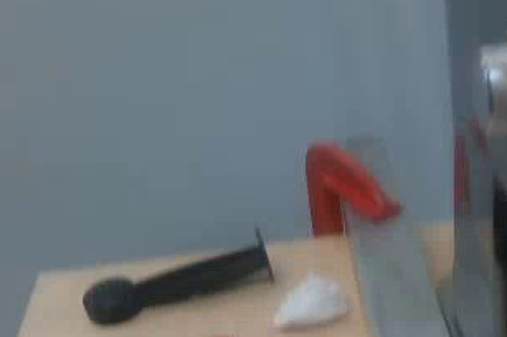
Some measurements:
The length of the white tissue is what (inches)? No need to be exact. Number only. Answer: 2
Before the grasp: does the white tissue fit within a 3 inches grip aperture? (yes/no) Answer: yes
